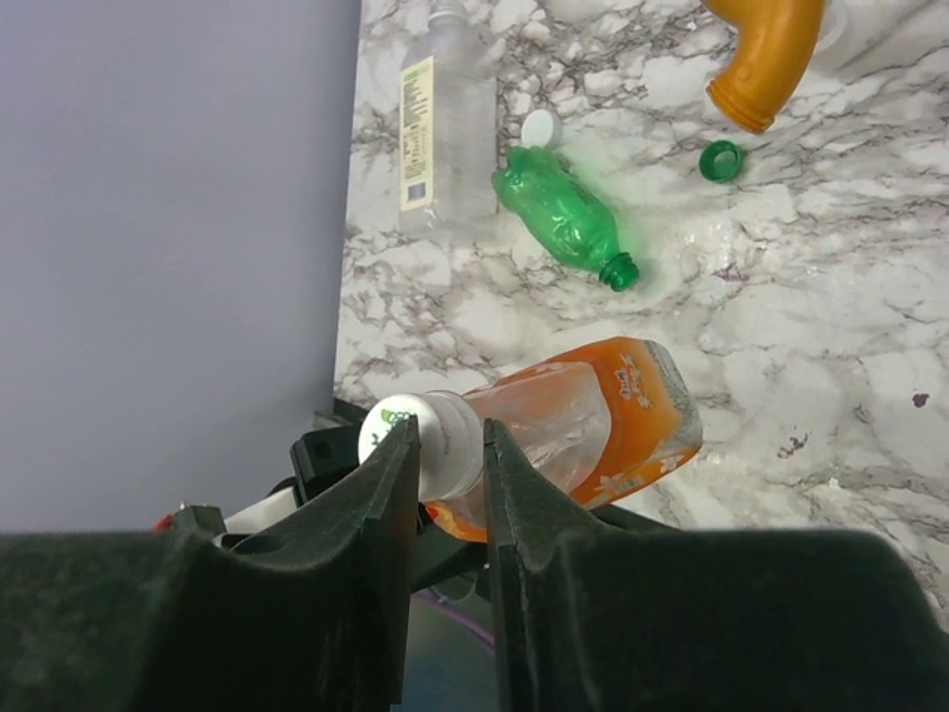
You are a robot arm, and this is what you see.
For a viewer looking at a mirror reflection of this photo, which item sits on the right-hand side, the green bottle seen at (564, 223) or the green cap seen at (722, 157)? The green bottle.
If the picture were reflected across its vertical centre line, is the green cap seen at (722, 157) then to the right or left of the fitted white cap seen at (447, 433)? Left.
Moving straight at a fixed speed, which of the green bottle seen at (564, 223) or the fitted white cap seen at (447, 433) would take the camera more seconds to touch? The green bottle.
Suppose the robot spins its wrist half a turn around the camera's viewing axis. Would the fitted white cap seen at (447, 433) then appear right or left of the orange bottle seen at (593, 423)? Right.
